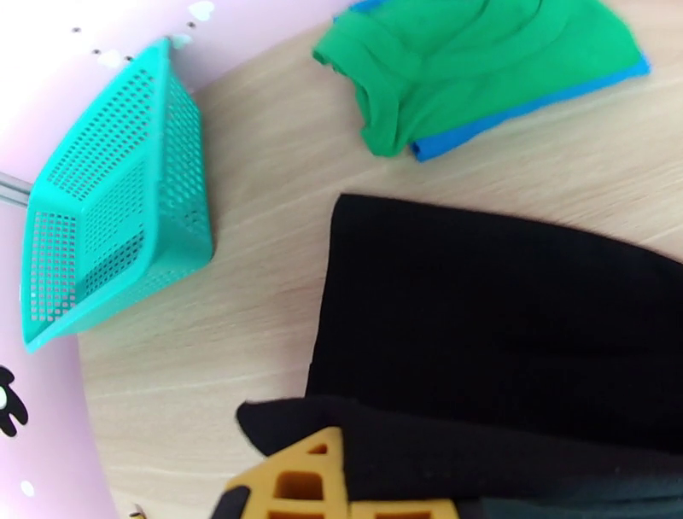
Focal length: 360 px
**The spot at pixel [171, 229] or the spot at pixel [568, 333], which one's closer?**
the spot at pixel [568, 333]

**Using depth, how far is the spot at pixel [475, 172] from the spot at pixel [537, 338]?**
approx. 12 centimeters

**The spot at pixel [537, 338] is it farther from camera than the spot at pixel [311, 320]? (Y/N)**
N

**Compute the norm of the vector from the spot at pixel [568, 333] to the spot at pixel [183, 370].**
approx. 33 centimeters

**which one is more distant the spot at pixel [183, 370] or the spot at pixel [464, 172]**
the spot at pixel [183, 370]

